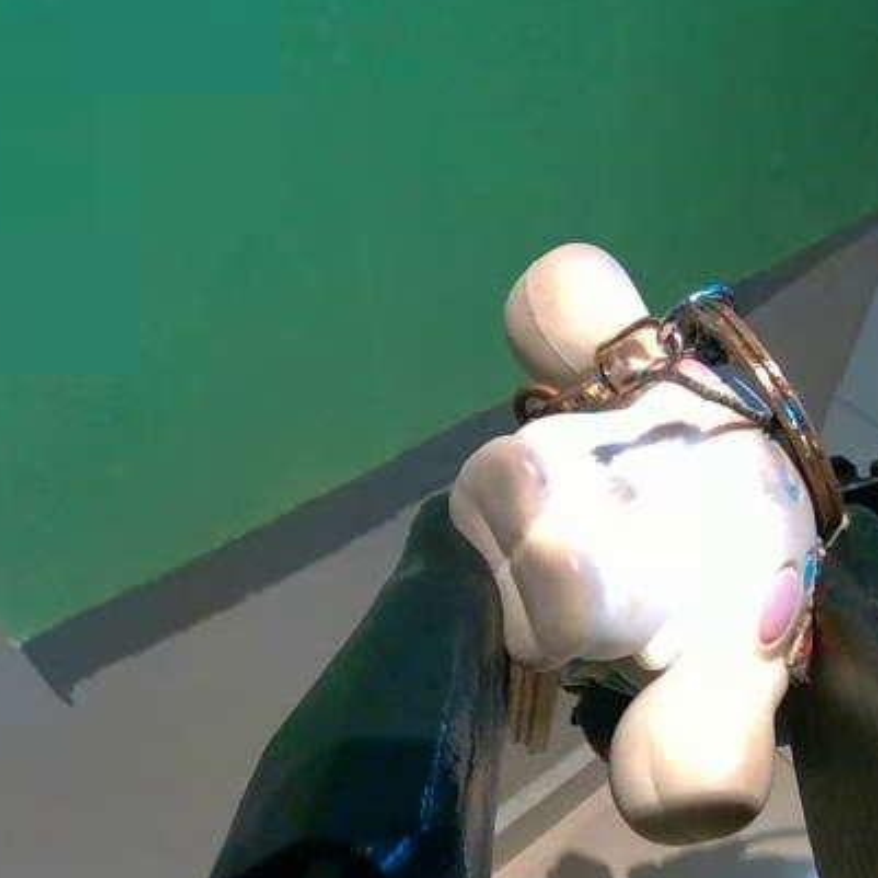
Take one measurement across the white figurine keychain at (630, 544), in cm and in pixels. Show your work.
Real size ~ 3.7 cm
Opposite edges: (452, 493), (812, 597)
Apparent size = sqrt((812 - 452)**2 + (597 - 493)**2) = 375 px
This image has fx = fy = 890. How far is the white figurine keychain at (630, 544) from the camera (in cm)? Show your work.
Depth = focal length * real size / apparent size = 890 * 3.7 / 375 = 8.8 cm
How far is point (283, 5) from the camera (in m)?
0.26
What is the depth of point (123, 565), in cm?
33.3
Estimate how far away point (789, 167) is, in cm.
48.2
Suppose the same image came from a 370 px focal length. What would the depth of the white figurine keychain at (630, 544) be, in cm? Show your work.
Depth = focal length * real size / apparent size = 370 * 3.7 / 375 = 3.7 cm
